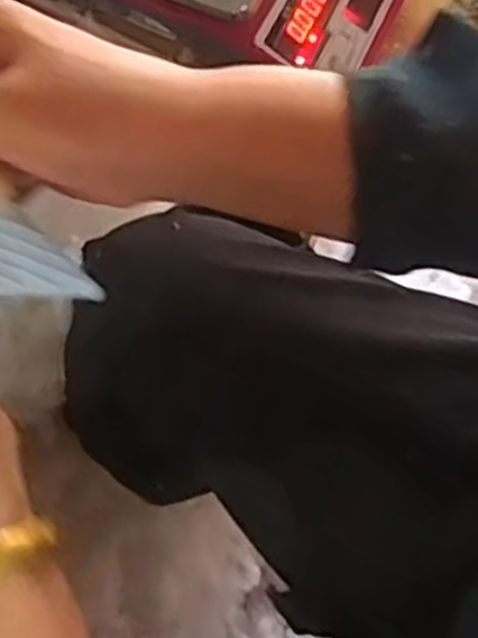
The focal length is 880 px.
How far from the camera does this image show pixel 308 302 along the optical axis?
484 mm

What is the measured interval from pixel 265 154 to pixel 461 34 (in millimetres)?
94

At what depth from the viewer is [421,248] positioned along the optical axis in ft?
1.132

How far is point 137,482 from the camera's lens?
0.593m

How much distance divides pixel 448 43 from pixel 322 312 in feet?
0.623

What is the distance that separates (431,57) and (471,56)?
0.57 inches

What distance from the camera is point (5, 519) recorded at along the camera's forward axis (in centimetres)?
28.3

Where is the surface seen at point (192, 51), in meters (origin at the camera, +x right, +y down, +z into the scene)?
(-0.034, -0.196, 0.625)

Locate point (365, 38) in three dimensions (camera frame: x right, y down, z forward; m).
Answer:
(0.091, -0.202, 0.624)

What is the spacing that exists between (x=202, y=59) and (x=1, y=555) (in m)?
0.440

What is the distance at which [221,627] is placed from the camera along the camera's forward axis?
834 millimetres

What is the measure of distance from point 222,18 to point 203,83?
11.55 inches

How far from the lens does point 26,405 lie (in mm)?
679

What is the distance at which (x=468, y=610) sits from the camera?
355mm

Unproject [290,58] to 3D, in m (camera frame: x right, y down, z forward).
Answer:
(0.036, -0.180, 0.598)

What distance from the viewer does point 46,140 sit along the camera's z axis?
281 mm

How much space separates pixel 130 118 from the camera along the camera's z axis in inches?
11.09
